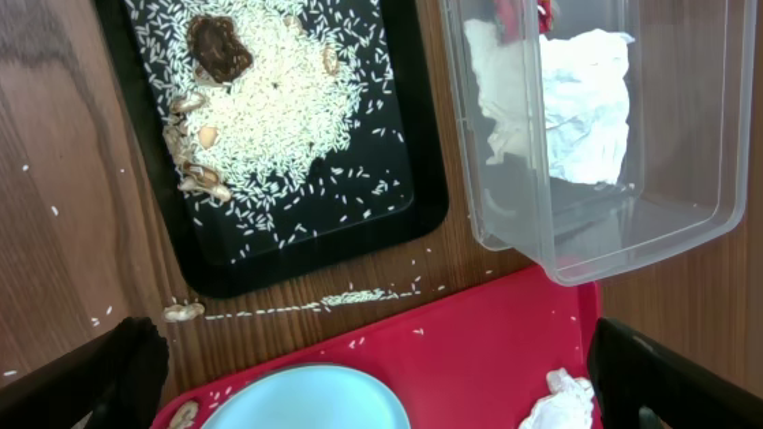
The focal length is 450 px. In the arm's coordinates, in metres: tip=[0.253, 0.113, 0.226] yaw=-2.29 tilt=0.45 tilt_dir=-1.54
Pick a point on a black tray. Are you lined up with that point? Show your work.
Black tray: at (399, 156)
Going straight down, the gripper lands at: (266, 181)
Error right in the image: about 0.102 m
Error up in the image: about 0.016 m
Image right, in the arm's axes = (cos(yaw), sin(yaw)) = (cos(-2.29), sin(-2.29)) = (-0.659, -0.752)
Image up, in the arm's axes = (-sin(yaw), cos(yaw)) = (0.752, -0.659)
Move = error right * image right + error up * image up = 0.102 * (-0.659, -0.752) + 0.016 * (0.752, -0.659) = (-0.055, -0.087) m
Target = tip + move = (0.253, 0.113) + (-0.055, -0.087) = (0.198, 0.026) m
Distance to move = sqrt((-0.055)^2 + (-0.087)^2) = 0.103 m
Lined up (within 0.02 m)? 0.103 >= 0.02, so no
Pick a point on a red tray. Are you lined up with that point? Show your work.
Red tray: at (508, 331)
Going straight down, the gripper lands at: (266, 181)
Error right in the image: about 0.215 m
Error up in the image: about -0.150 m
Image right, in the arm's axes = (cos(yaw), sin(yaw)) = (cos(-2.29), sin(-2.29)) = (-0.659, -0.752)
Image up, in the arm's axes = (-sin(yaw), cos(yaw)) = (0.752, -0.659)
Move = error right * image right + error up * image up = 0.215 * (-0.659, -0.752) + (-0.150) * (0.752, -0.659) = (-0.254, -0.063) m
Target = tip + move = (0.253, 0.113) + (-0.254, -0.063) = (-0.001, 0.050) m
Distance to move = sqrt((-0.254)^2 + (-0.063)^2) = 0.262 m
Lined up (within 0.02 m)? 0.262 >= 0.02, so no
